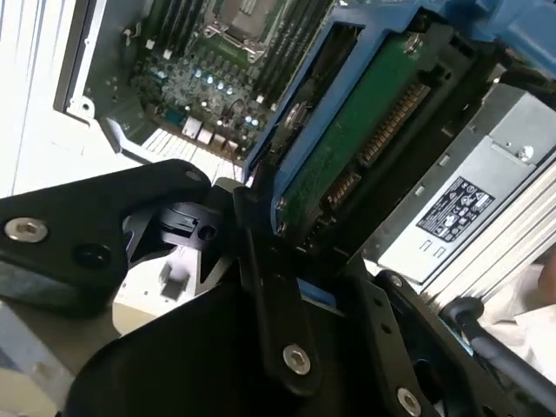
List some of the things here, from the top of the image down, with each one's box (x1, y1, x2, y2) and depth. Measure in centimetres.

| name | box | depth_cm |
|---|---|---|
| green circuit board | [130, 0, 334, 162] | 42.0 |
| green circuit board | [278, 34, 427, 230] | 9.4 |

